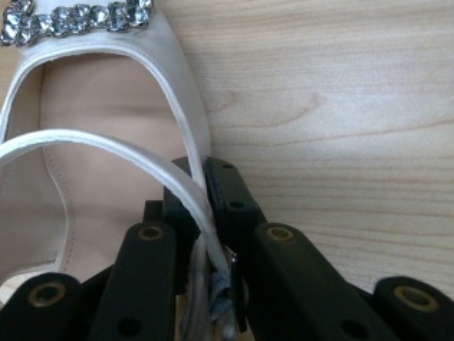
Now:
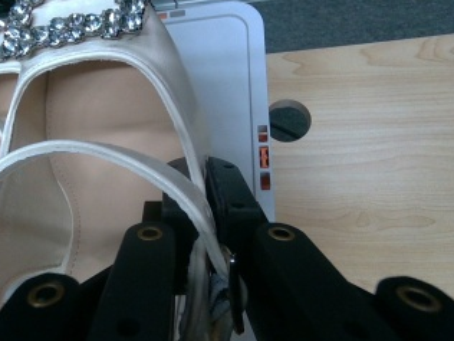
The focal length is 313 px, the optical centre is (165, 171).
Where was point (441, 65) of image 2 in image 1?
out of view
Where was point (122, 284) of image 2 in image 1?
on the gripper
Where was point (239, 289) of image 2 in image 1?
on the gripper
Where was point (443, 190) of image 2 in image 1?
out of view
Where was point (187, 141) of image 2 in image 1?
moved
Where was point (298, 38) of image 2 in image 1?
out of view
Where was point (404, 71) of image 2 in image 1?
out of view
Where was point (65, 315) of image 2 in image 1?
on the gripper
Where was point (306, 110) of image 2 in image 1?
out of view
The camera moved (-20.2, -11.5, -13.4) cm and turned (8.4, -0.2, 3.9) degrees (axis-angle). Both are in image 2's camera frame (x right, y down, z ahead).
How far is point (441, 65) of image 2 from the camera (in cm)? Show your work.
Match in image 1: out of view, so can't triangulate
Depth ~ 31.3 cm
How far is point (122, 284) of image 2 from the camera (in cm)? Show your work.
Match in image 1: it moves with the camera, so can't triangulate
Depth ~ 5.8 cm
